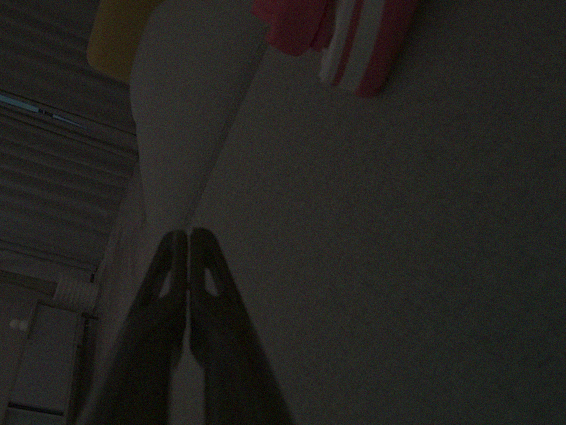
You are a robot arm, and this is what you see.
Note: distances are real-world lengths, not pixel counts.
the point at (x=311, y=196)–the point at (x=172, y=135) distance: 51.5 centimeters
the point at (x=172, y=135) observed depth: 69.9 centimeters
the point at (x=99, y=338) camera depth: 277.2 centimeters
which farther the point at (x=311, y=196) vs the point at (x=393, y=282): The point at (x=311, y=196)
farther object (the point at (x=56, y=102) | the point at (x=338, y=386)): The point at (x=56, y=102)
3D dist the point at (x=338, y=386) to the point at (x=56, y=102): 379.6 centimeters
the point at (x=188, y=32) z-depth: 91.1 centimeters
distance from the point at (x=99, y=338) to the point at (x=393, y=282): 302.8 centimeters
